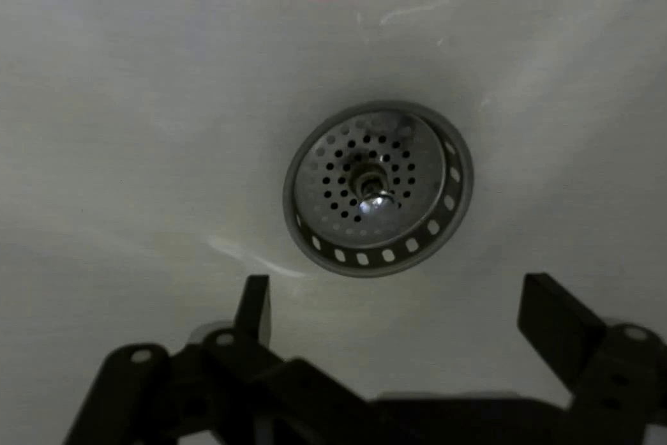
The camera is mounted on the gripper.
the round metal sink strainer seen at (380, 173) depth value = 8.6 in
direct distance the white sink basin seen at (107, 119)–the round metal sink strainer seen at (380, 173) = 5.0 in
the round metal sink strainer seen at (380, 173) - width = 3.5 in
